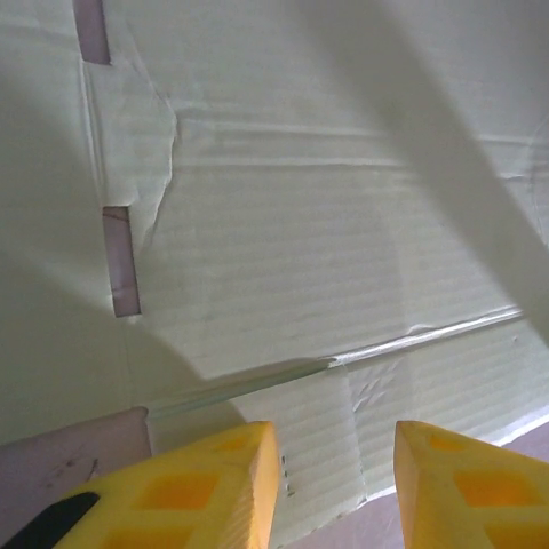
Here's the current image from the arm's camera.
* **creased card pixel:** (336, 205)
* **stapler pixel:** Not in the image
